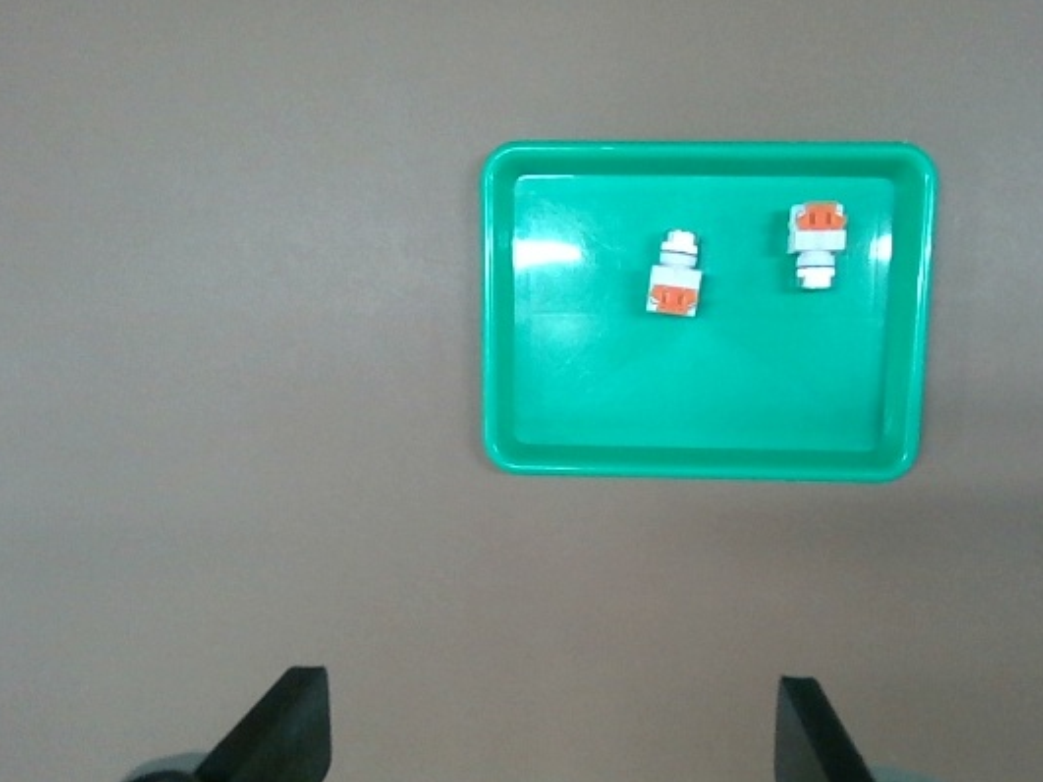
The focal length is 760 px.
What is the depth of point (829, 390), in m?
0.605
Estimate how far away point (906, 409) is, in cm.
58.9
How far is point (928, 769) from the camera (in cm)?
65.2
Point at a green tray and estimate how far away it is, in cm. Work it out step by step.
Pixel: (784, 384)
Endpoints: (483, 310), (925, 312)
Size in the image = sqrt((925 - 483)^2 + (312 - 310)^2) = 442 px
Actual size ≈ 33.7 cm
Distance = focal length * actual size / size in the image = 760 * 33.7 / 442 = 57.9 cm
